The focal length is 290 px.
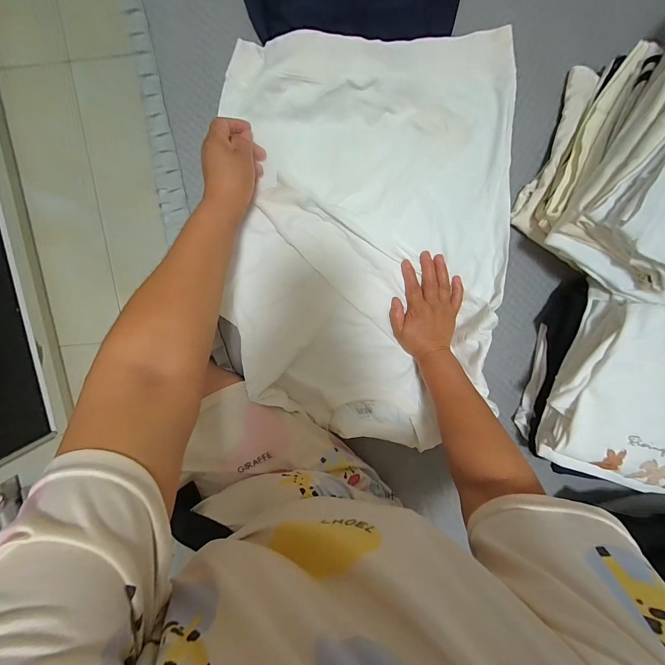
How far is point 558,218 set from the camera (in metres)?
0.374

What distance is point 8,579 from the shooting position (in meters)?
0.145

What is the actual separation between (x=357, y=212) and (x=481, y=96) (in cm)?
22.1

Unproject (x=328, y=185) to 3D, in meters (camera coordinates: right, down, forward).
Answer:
(-0.006, -0.213, 0.421)

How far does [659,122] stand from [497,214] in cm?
16.3

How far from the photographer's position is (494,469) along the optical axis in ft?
1.065

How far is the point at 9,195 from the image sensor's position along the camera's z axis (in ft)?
2.662

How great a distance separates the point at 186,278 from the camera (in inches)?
11.53

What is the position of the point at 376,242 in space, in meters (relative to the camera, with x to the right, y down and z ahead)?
(0.066, -0.133, 0.427)

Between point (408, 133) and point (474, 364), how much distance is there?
349 mm

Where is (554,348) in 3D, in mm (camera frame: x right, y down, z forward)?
(330, 24, 429)

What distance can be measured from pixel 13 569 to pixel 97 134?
113.7 centimetres

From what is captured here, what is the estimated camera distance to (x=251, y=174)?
361mm

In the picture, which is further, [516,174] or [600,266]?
[516,174]

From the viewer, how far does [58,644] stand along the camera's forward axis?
0.440 feet

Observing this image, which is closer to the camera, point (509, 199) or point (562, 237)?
point (562, 237)

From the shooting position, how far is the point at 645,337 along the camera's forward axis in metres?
0.345

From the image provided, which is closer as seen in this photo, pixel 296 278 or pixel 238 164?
pixel 238 164

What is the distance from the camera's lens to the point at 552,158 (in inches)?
15.70

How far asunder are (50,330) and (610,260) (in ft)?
4.294

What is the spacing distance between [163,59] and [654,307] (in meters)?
0.702
